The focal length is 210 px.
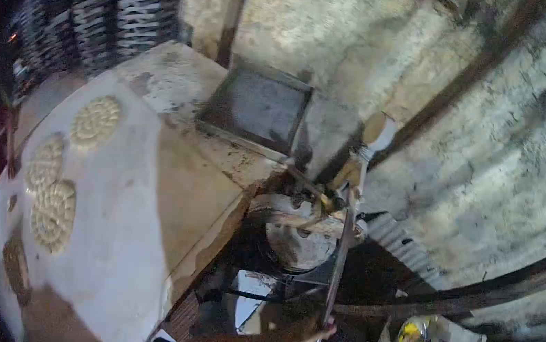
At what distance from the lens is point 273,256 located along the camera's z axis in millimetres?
740

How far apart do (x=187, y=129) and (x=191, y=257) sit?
0.503 metres

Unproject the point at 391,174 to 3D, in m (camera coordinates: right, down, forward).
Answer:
(0.702, 0.019, 1.118)

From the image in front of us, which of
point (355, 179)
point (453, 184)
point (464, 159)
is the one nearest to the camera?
point (355, 179)

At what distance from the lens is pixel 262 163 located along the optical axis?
2.625 ft

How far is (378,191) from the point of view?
1.231 metres

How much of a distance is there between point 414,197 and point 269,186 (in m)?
0.935

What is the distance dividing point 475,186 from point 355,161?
0.864 meters

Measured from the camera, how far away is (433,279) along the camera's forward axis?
3.712 feet

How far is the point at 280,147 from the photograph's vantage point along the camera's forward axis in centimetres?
83.3

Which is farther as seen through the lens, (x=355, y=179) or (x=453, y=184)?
(x=453, y=184)

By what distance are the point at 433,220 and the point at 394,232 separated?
0.296 m

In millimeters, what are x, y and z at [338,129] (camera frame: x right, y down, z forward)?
(409, -262, 1276)

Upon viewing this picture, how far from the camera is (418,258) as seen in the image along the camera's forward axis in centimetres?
118.6

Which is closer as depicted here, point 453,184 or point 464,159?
point 464,159

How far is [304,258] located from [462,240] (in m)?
1.139

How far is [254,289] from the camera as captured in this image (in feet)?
4.461

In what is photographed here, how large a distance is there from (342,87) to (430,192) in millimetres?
809

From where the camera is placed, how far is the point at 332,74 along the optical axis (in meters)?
1.042

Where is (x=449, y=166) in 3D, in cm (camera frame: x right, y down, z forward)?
(93.1, -3.3, 83.4)

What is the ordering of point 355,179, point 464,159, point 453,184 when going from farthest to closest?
1. point 453,184
2. point 464,159
3. point 355,179

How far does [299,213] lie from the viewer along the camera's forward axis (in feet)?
2.073
